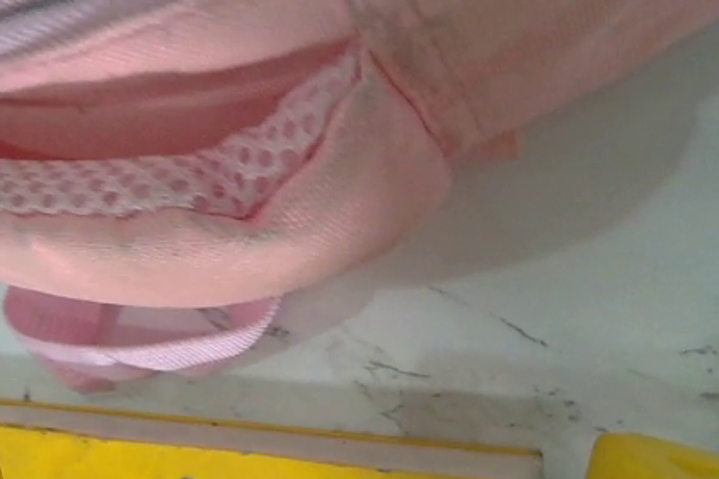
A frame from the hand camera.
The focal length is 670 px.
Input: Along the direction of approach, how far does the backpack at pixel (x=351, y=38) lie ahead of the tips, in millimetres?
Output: 21 mm ahead.
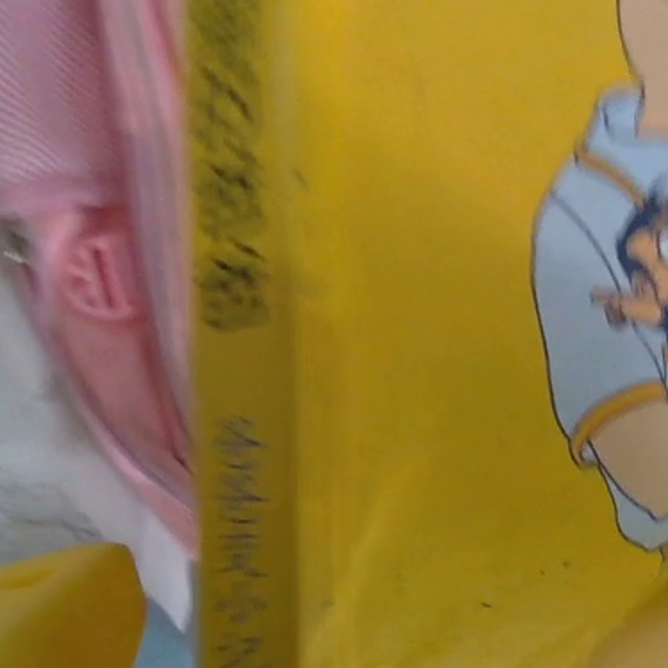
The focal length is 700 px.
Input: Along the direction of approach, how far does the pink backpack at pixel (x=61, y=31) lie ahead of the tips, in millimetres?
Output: 202 mm ahead.
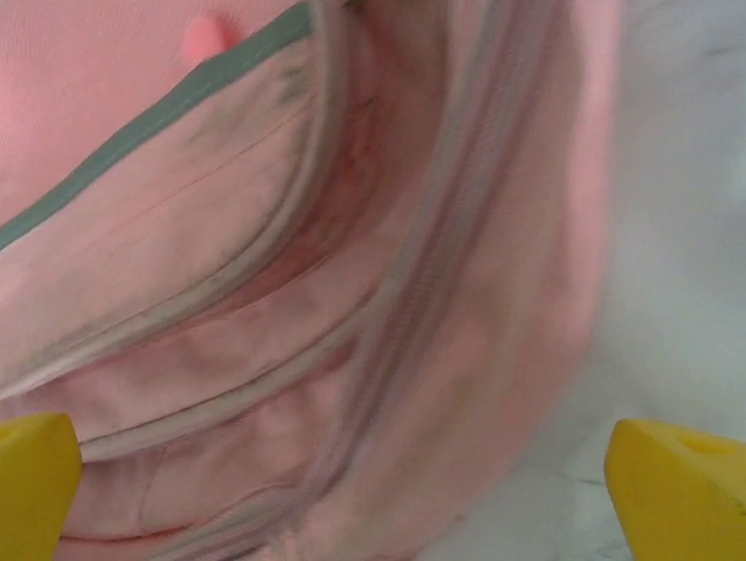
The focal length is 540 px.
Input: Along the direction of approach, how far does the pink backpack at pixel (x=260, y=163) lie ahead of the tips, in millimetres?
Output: 56 mm ahead.
